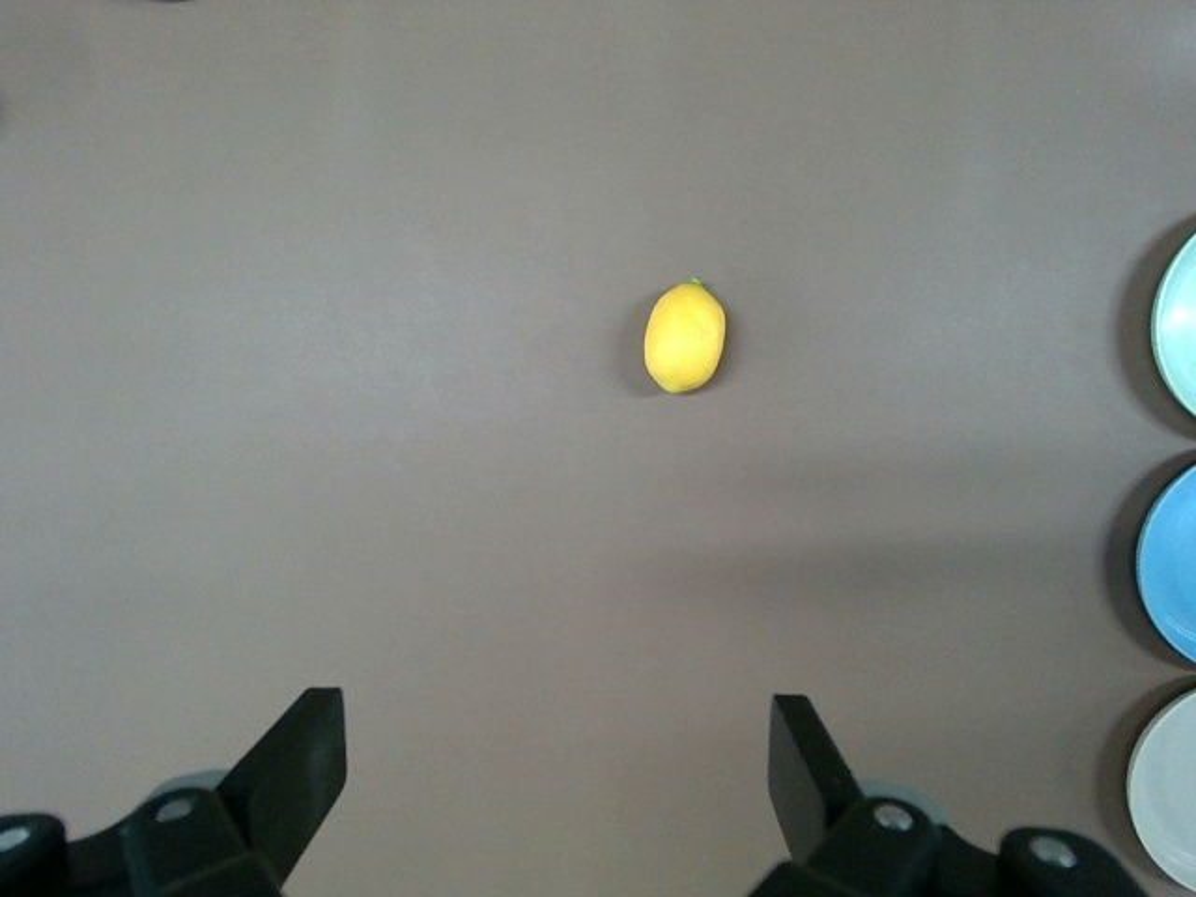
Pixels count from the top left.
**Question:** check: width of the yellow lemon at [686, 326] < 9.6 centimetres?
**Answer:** Yes

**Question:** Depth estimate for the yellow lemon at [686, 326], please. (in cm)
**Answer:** Seen from the camera, the yellow lemon at [686, 326] lies at a depth of 56.2 centimetres.

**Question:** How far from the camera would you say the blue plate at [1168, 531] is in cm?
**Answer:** Looking through the camera, the blue plate at [1168, 531] is about 60.1 centimetres away.

